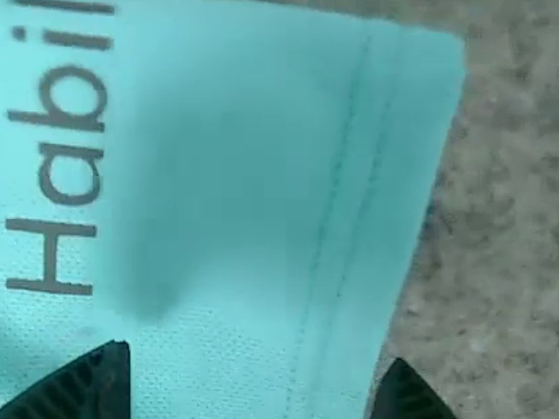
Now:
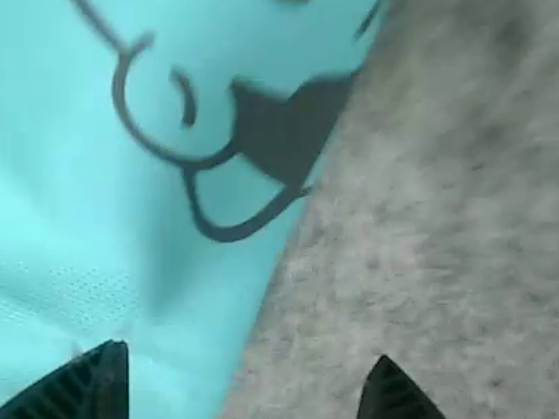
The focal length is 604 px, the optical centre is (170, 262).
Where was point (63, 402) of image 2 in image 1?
on the gripper
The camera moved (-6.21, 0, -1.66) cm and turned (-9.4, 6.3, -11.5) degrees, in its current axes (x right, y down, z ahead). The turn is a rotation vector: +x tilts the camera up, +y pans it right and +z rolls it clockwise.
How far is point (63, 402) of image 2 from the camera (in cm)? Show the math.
Match in image 1: it moves with the camera, so can't triangulate
Depth ≈ 11.0 cm
